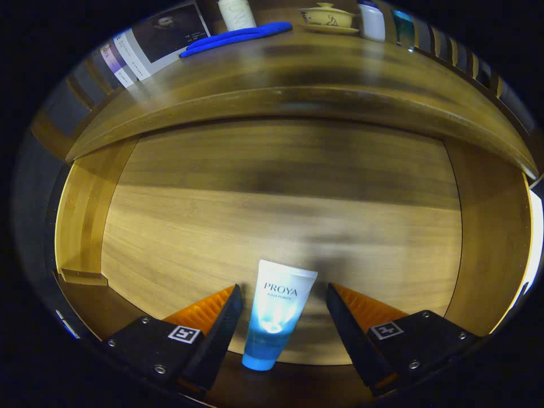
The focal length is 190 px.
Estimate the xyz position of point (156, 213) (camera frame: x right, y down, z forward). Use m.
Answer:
(-0.140, 0.011, 0.194)

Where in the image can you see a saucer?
(331,29)

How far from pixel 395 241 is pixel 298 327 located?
0.13 metres

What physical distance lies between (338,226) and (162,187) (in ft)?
0.69

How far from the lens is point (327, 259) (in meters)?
0.15

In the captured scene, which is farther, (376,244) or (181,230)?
(181,230)

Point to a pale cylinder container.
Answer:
(237, 13)

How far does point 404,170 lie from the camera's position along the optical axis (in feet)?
0.54

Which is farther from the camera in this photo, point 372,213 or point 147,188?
point 147,188

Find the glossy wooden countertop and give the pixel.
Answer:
(310, 62)

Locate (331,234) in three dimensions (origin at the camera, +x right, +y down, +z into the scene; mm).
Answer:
(52, 31, 156)

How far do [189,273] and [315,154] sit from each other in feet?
0.63

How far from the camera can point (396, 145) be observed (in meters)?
0.17

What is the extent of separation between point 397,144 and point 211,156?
0.23 meters

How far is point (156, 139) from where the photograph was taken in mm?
246

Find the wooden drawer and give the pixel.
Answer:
(83, 226)

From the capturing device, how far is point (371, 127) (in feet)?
0.62

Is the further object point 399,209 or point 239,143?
point 239,143

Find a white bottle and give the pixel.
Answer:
(371, 22)

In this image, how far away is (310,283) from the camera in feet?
0.46

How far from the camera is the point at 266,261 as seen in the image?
0.503ft

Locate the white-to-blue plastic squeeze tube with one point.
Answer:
[275, 318]

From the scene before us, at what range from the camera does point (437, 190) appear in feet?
0.49
